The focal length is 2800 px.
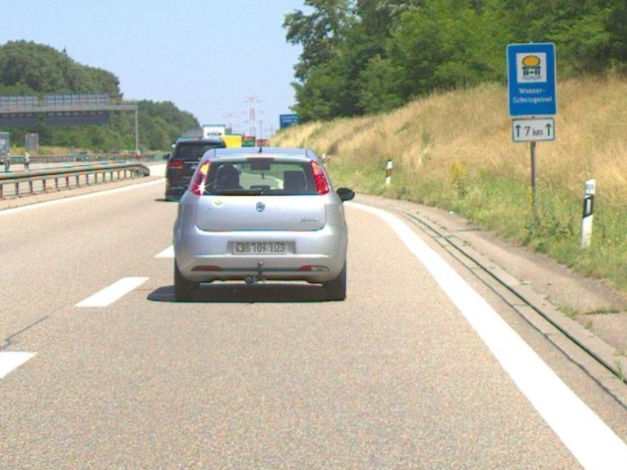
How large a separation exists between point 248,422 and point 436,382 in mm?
2780

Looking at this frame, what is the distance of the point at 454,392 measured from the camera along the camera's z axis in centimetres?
1709

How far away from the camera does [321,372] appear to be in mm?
18477

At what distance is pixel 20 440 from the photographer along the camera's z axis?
14.2 meters

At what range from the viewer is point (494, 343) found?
819 inches

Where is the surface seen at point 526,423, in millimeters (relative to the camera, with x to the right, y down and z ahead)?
(1154, 1018, 15266)

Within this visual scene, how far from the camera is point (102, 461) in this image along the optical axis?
1335 cm

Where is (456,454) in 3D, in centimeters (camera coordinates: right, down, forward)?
(70, 107, 1374)

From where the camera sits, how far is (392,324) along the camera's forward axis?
23378 millimetres

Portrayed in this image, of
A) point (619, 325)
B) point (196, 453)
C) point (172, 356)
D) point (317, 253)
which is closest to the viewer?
point (196, 453)

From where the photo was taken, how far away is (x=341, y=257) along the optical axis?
25.3 m

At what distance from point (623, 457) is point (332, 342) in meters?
7.60

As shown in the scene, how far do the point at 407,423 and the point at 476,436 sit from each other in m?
0.81

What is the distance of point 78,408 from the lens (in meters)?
15.8

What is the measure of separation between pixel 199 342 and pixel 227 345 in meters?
0.70

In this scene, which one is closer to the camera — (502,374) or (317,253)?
(502,374)

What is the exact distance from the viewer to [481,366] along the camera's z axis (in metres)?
19.0

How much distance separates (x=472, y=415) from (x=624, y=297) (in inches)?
421

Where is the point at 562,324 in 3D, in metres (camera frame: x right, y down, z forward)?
(2.06, 0.74, 23.19)

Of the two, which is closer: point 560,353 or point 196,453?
point 196,453

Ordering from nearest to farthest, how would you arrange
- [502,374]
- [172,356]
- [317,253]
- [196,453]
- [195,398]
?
1. [196,453]
2. [195,398]
3. [502,374]
4. [172,356]
5. [317,253]

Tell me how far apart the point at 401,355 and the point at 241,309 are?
5513 mm

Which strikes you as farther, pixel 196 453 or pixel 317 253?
pixel 317 253
